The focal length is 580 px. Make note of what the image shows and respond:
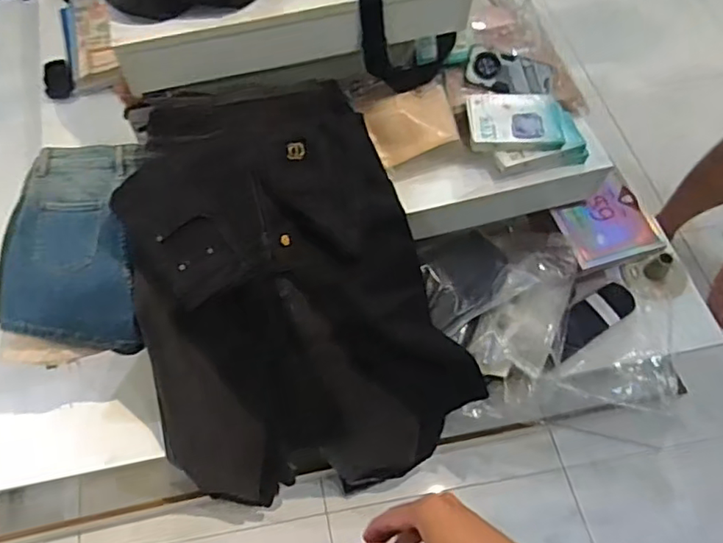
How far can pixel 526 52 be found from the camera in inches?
46.99

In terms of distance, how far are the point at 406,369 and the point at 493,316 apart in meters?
0.223

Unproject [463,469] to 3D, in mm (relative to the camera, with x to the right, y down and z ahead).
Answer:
(251, 490, 1430)

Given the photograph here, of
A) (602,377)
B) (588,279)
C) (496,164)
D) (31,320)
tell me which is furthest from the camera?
(588,279)

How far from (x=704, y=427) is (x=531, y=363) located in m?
0.611

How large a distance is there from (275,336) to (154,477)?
0.677 meters

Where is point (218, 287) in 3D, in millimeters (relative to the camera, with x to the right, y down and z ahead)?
(-236, 26, 941)

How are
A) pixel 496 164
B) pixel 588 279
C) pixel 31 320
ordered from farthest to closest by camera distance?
pixel 588 279
pixel 496 164
pixel 31 320

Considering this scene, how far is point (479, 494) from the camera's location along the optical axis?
1450 mm

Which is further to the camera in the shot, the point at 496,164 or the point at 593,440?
the point at 593,440

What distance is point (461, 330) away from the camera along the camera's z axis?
1175mm

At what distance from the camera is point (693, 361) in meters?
1.512

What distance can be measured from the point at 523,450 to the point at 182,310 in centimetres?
94.6

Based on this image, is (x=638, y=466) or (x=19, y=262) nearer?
(x=19, y=262)

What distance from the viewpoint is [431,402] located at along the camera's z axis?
1170mm

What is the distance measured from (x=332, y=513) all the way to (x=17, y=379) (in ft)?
2.553

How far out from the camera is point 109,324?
39.01 inches

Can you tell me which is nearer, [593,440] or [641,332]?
[641,332]

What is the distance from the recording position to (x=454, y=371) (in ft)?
3.741

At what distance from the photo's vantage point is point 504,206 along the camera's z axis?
1.213m

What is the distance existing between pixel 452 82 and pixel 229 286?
627 millimetres

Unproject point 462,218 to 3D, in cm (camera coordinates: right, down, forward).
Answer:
(20.0, -10.4, 118.0)

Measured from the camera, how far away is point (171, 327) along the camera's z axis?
97.6cm
